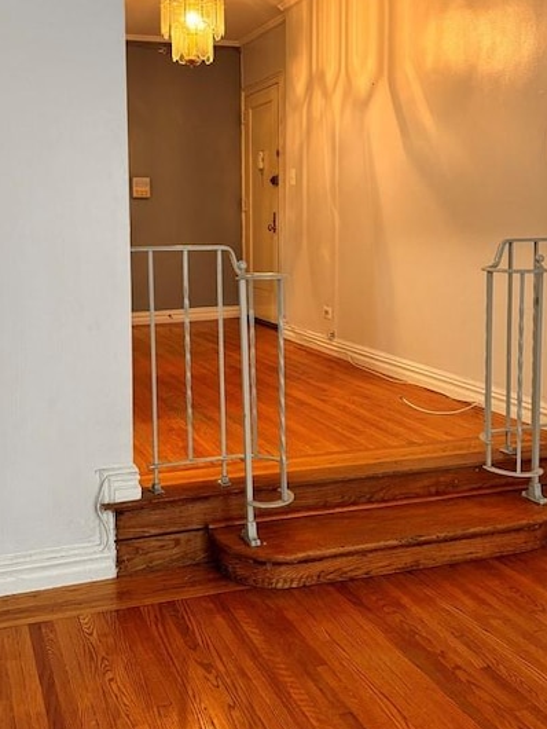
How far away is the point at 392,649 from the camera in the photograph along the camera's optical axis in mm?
2297

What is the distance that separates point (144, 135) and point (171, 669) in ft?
17.4

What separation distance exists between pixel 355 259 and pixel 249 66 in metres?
2.48

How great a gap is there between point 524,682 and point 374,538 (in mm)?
728

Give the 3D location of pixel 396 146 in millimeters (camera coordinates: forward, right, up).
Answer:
(4536, 724, 1283)

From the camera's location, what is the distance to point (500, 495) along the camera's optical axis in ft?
10.5

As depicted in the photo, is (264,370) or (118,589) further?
(264,370)

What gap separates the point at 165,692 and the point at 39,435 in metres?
0.89

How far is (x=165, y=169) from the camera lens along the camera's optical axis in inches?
264

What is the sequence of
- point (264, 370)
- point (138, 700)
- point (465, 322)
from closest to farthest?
point (138, 700)
point (465, 322)
point (264, 370)

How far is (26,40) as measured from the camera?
231 centimetres

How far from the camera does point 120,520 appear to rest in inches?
105

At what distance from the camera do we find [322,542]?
2.73 meters

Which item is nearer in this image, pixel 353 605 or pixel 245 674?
pixel 245 674

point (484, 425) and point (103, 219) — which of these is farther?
point (484, 425)

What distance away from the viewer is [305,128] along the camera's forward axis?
5.59 metres

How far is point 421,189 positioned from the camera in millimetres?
4358

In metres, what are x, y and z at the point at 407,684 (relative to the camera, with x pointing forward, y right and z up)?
(2.14, 0.34, -0.81)

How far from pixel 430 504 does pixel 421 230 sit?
72.8 inches

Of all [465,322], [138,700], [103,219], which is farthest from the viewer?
[465,322]

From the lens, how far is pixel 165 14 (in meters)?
4.45

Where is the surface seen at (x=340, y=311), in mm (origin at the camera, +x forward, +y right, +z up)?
(5343, 451, 366)

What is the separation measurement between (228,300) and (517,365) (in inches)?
154
